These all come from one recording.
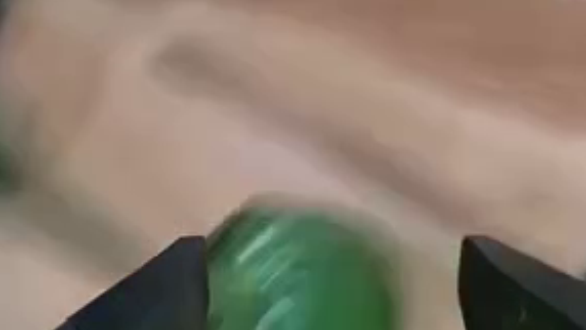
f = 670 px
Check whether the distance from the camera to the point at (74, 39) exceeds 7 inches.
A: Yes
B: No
A: Yes
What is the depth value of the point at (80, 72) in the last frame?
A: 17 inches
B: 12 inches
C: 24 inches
A: 17 inches
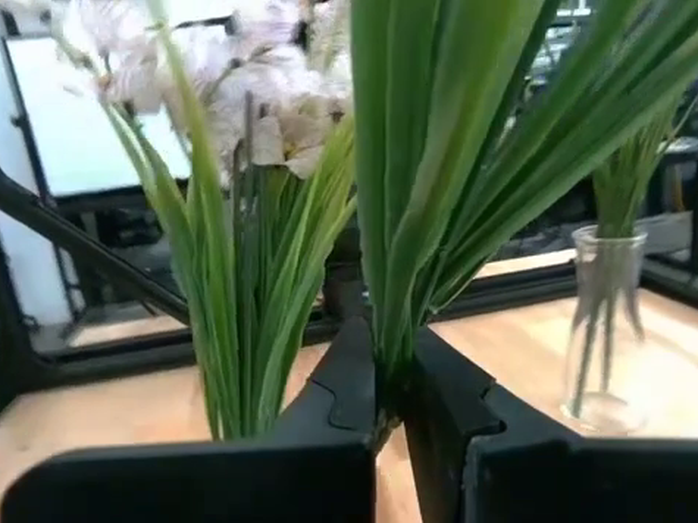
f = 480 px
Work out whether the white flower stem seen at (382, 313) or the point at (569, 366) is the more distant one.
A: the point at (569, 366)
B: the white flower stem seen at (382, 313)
A: the point at (569, 366)
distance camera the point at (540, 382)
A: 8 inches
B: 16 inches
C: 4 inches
B: 16 inches
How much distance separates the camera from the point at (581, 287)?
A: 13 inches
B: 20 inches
A: 13 inches
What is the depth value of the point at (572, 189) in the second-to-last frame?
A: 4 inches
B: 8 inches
B: 8 inches
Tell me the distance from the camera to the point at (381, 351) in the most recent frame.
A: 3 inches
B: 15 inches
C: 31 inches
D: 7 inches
A: 3 inches
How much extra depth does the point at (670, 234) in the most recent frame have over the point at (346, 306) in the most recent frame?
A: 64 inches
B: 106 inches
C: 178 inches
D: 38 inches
B: 106 inches
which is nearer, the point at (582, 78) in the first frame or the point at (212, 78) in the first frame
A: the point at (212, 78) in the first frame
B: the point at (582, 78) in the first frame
B: the point at (582, 78) in the first frame
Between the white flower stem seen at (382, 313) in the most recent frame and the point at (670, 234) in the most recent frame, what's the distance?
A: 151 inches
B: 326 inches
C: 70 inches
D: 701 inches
A: 151 inches
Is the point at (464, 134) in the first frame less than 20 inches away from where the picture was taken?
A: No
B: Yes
B: Yes
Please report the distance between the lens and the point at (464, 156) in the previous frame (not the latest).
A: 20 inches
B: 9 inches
B: 9 inches
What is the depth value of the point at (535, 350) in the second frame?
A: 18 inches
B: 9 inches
A: 18 inches
